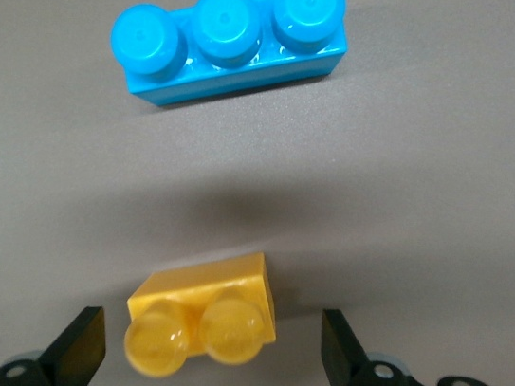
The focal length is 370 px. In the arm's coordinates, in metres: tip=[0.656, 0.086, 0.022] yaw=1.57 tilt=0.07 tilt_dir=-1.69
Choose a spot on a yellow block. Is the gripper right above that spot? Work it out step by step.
Yellow block: at (211, 308)
Where the gripper would land: (215, 316)
Offset right in the picture ~ 0.001 m
Offset up in the picture ~ 0.012 m
Picture right, in the arm's axes = (cos(yaw), sin(yaw)) = (cos(1.57), sin(1.57)) = (0.001, 1.000)
Picture up, in the arm's axes = (-sin(yaw), cos(yaw)) = (-1.000, 0.001)
Move = offset right * picture right + offset up * picture up = 0.001 * (0.001, 1.000) + 0.012 * (-1.000, 0.001) = (-0.012, 0.001) m
New position = tip + move = (0.656, 0.086) + (-0.012, 0.001) = (0.644, 0.087) m
Length of the move = sqrt((-0.012)**2 + 0.001**2) = 0.012 m
Lined up (within 0.02 m)? 0.012 < 0.02, so yes
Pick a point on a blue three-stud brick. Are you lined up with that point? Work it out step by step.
Blue three-stud brick: at (238, 40)
Where the gripper would land: (215, 316)
Offset right in the picture ~ 0.014 m
Offset up in the picture ~ 0.115 m
Picture right, in the arm's axes = (cos(yaw), sin(yaw)) = (cos(1.57), sin(1.57)) = (0.001, 1.000)
Picture up, in the arm's axes = (-sin(yaw), cos(yaw)) = (-1.000, 0.001)
Move = offset right * picture right + offset up * picture up = 0.014 * (0.001, 1.000) + 0.115 * (-1.000, 0.001) = (-0.115, 0.014) m
New position = tip + move = (0.656, 0.086) + (-0.115, 0.014) = (0.541, 0.100) m
Length of the move = sqrt((-0.115)**2 + 0.014**2) = 0.116 m
Lined up (within 0.02 m)? 0.116 >= 0.02, so no
